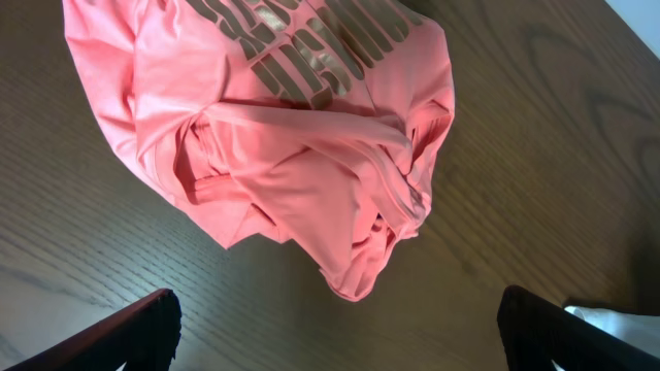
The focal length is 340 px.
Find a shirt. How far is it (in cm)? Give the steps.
Position in the image: (289, 155)
Endpoints: (113, 150), (437, 150)
Apparent size = 437 − 113 = 324 px
Physical size ≈ 27.1 cm
Depth = focal length × physical size ÷ apparent size = 340 × 27.1 ÷ 324 = 28.4 cm
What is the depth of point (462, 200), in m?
0.341
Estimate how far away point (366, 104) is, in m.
0.278
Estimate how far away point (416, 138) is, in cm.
31.4
